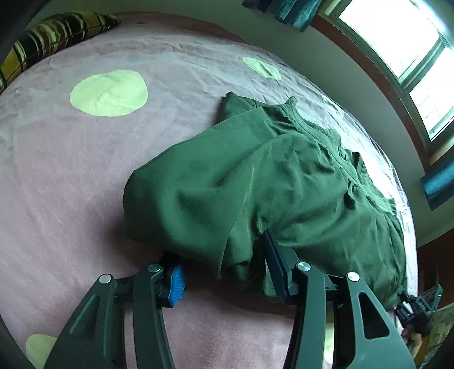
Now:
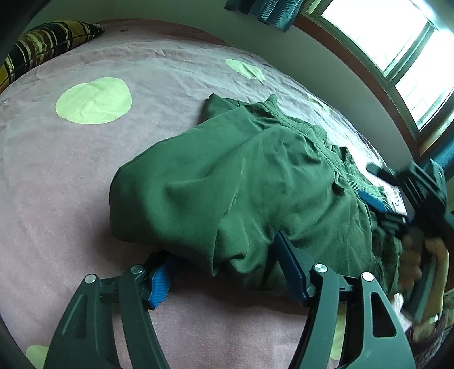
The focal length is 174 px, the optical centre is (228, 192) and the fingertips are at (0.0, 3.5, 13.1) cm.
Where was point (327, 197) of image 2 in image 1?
[337, 208]
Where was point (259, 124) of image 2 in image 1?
[275, 129]
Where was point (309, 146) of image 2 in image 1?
[323, 154]
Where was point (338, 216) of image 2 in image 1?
[344, 230]
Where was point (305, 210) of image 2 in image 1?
[309, 220]
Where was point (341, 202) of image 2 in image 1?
[349, 216]
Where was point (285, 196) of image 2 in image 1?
[292, 204]
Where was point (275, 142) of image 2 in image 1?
[286, 149]
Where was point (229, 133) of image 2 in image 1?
[244, 137]
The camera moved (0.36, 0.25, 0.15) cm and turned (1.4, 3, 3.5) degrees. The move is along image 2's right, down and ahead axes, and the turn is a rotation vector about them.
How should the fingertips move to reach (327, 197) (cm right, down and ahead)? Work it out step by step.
Same point in image 1: (337, 208)
Lens distortion: too large to triangulate
Estimated depth: about 14.0 cm
Right of the camera: about 9.1 cm
Down from the camera: about 0.5 cm
Offset = (right, down, depth) - fingertips = (9.1, 0.5, 14.0) - (0.0, 3.5, 13.1) = (9.1, -3.0, 0.9) cm
Between the fingers? no
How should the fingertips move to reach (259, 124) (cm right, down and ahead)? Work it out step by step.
Same point in image 1: (275, 129)
Lens distortion: small
With the camera's turn undone = (275, 129) rotated by (-1.4, -3, -3.5) degrees = (261, 132)
Parallax in y = 132 - 124 = 8 px, too small to triangulate
Estimated depth: about 16.0 cm
Right of the camera: about 3.1 cm
Down from the camera: about -6.6 cm
Offset = (right, down, depth) - fingertips = (3.1, -6.6, 16.0) - (0.0, 3.5, 13.1) = (3.1, -10.1, 2.9) cm
Between the fingers? no
